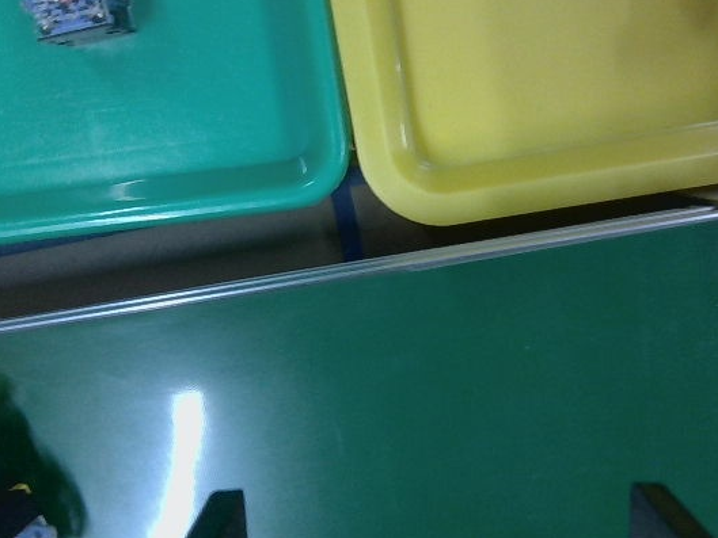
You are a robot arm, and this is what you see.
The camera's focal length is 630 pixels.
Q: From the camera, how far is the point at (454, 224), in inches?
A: Maybe 10.9 inches.
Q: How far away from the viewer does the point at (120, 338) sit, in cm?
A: Roughly 25.6 centimeters from the viewpoint.
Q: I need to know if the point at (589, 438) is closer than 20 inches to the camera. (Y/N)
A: Y
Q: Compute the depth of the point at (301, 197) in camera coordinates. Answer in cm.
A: Around 28.2 centimeters.
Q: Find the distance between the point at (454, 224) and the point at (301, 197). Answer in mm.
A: I'd say 68 millimeters.
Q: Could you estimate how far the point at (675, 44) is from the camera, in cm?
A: Maybe 28.2 centimeters.
